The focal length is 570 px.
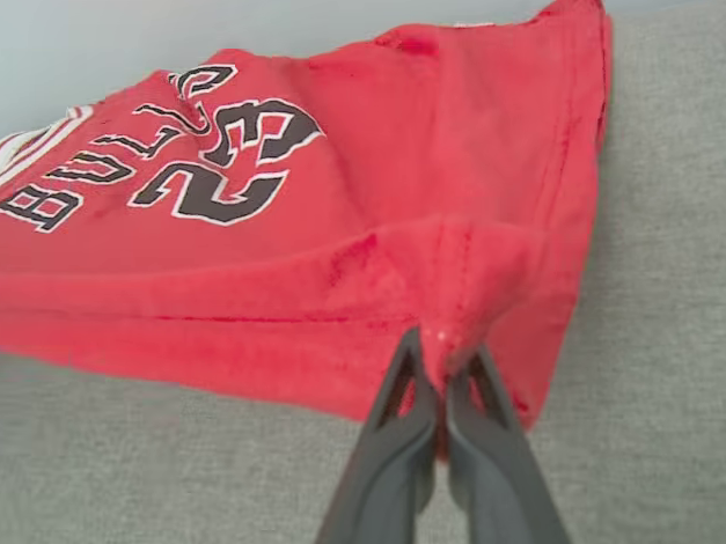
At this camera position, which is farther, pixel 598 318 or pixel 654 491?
pixel 598 318

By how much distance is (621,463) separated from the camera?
0.152 meters

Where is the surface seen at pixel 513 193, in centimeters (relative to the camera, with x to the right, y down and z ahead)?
(5.4, -2.8, 20.2)

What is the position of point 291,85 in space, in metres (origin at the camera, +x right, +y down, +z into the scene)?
(-0.037, -0.097, 0.311)

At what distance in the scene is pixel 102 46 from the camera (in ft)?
1.743

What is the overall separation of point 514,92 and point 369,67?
0.089m

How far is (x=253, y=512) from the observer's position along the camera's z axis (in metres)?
0.195

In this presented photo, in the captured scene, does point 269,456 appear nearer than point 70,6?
Yes

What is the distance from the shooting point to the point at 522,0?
1.309ft

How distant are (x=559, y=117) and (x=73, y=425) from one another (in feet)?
0.797

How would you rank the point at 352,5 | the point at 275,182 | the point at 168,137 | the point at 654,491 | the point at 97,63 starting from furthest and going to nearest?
the point at 97,63 > the point at 352,5 > the point at 168,137 > the point at 275,182 > the point at 654,491

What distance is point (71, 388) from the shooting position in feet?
0.877

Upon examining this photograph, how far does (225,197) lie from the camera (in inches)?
10.43

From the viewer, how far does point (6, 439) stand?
26.9 centimetres

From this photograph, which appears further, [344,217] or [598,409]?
[344,217]

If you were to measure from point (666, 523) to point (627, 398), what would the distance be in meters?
0.037

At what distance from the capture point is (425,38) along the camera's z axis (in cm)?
29.3

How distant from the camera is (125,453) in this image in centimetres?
23.3

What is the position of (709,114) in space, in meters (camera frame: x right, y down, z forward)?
(0.133, -0.062, 0.208)

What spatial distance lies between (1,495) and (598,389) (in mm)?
250

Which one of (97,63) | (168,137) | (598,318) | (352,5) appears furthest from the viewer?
(97,63)

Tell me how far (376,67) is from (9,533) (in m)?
0.269

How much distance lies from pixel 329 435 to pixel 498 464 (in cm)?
13.5
